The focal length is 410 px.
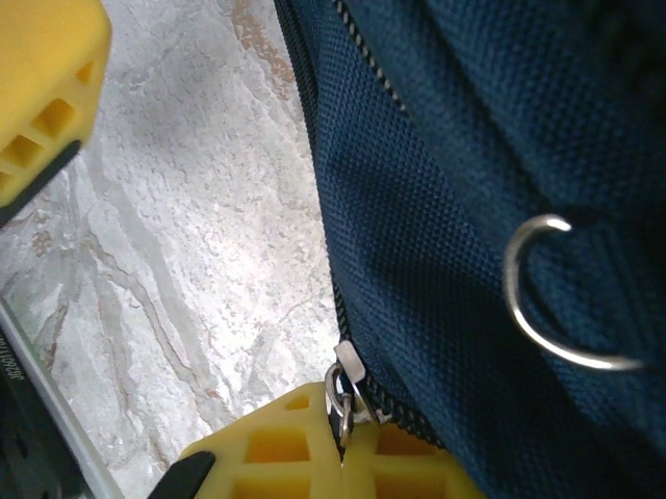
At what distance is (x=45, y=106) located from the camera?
0.093 m

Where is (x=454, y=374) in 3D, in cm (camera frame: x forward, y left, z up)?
(6.0, -1.8, -1.9)

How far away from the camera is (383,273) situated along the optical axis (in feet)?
0.227

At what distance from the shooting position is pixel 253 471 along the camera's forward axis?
0.059 metres

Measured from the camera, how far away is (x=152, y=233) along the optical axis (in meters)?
0.178

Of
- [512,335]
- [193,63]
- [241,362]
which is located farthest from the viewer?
[193,63]

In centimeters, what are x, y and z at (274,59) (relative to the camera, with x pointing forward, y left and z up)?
(14.6, 2.2, 6.9)

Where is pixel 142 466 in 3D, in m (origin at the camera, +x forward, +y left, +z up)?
(0.172, 0.082, -0.093)

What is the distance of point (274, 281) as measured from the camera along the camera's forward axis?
0.139m

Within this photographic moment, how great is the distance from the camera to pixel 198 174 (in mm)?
164

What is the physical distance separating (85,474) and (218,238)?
0.142m

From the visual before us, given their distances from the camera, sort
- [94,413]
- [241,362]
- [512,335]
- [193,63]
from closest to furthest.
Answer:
1. [512,335]
2. [241,362]
3. [193,63]
4. [94,413]

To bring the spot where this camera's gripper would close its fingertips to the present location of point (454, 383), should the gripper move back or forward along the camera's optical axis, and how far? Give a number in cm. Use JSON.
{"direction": "back", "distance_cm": 3.4}

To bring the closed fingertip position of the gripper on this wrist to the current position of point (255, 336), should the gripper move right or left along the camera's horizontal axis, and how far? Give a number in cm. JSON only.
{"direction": "left", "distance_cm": 2.9}

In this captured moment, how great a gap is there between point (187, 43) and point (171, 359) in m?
0.134

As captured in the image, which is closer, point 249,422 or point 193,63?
point 249,422

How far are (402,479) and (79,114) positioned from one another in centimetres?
11.4

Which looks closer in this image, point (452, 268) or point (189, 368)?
point (452, 268)

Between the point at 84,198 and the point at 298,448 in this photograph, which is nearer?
the point at 298,448

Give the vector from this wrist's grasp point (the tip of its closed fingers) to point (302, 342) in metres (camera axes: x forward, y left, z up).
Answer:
(0.038, 0.011, 0.005)

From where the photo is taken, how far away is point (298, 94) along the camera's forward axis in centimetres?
13.9

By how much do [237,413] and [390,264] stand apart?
0.103 metres

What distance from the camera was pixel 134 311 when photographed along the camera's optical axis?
0.594 ft

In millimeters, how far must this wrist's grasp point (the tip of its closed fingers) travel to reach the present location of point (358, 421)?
21

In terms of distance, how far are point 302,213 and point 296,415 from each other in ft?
0.241

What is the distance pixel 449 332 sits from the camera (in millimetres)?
63

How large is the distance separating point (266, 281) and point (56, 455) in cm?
15.7
